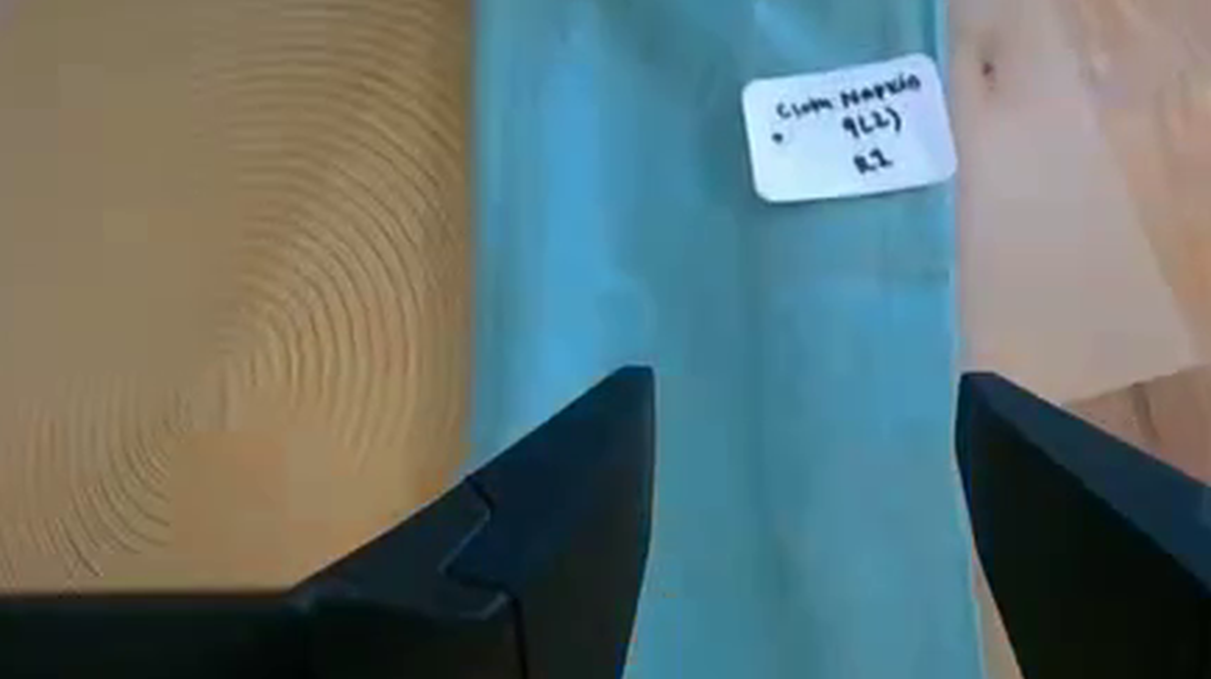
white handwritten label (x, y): (850, 132)
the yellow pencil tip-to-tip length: Not in this picture
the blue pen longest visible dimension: Blue pen not found
